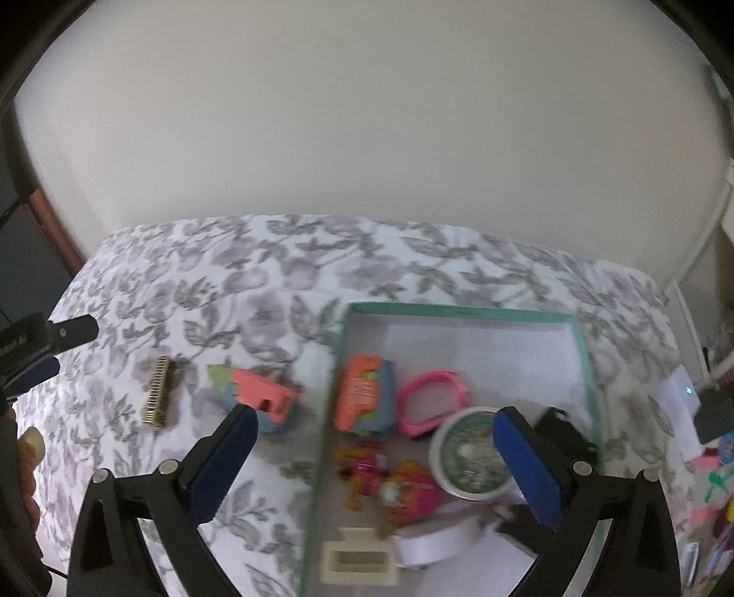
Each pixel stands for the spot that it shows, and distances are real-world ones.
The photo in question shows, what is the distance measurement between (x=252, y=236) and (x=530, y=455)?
1.411 ft

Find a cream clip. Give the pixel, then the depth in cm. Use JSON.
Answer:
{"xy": [359, 562], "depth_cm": 12.6}

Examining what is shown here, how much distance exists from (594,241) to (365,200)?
0.354 metres

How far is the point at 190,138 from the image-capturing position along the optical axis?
375 millimetres

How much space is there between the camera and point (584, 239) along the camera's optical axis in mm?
326

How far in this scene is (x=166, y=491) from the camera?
0.047 metres

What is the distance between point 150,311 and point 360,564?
41.2cm

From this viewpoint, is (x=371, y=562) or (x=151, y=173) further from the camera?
(x=151, y=173)

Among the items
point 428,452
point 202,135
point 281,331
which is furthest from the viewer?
point 202,135

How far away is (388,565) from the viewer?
0.405 ft

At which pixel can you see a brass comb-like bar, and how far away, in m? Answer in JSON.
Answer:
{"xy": [158, 391], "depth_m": 0.231}

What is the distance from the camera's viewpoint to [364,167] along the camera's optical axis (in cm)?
36.4

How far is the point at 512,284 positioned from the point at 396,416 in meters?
0.208

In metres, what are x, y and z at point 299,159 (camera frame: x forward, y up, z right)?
(0.377, 0.207, -0.100)

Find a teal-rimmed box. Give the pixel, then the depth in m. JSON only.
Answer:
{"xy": [465, 312], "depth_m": 0.255}

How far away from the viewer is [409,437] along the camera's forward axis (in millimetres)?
200

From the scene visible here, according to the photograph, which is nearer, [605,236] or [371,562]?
[371,562]

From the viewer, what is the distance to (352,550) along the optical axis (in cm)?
13.4

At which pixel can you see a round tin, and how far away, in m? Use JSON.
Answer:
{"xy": [470, 453], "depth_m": 0.165}

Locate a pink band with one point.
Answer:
(430, 398)

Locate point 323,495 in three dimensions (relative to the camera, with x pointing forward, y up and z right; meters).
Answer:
(0.180, -0.150, -0.035)

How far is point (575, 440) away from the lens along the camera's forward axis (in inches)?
6.31
